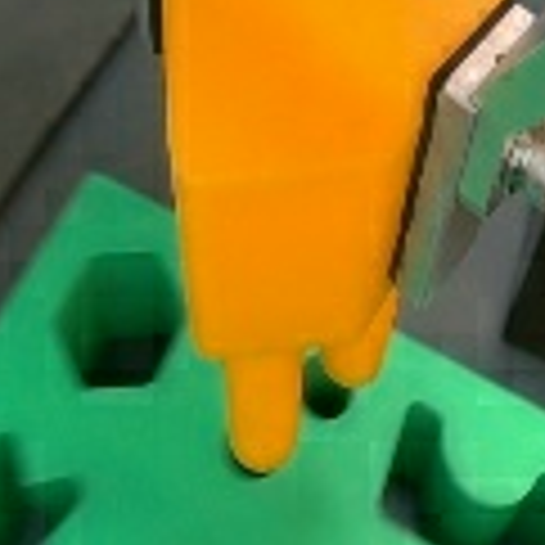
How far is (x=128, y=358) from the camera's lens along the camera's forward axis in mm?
321

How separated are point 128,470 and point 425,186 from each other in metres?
0.165

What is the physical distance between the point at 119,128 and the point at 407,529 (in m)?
0.221

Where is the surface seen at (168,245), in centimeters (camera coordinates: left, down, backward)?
(4.3, -0.9, -29.4)

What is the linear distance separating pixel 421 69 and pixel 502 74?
12 millimetres

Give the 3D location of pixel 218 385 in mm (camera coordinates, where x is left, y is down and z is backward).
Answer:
(20, 32, -265)

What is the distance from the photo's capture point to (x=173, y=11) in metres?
0.118

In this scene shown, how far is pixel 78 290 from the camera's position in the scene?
28.9cm

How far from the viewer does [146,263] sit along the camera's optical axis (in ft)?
0.970

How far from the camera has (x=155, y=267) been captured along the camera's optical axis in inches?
11.63

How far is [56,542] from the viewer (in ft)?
0.775

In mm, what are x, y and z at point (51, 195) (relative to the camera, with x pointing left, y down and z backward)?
(116, -30, -366)

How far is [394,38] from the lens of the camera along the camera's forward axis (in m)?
0.111

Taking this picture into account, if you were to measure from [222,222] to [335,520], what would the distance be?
0.507ft

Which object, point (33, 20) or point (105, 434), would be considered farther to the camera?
point (33, 20)

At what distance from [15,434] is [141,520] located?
54 millimetres

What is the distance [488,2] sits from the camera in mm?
117

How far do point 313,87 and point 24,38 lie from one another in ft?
1.023

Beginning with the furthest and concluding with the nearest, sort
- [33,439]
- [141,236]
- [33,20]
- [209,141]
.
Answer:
[33,20] → [141,236] → [33,439] → [209,141]

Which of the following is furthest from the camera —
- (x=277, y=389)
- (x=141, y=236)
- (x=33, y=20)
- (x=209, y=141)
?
(x=33, y=20)

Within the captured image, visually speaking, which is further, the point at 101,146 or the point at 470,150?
the point at 101,146

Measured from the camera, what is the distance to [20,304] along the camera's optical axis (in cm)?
27.9

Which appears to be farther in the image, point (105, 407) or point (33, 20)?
point (33, 20)
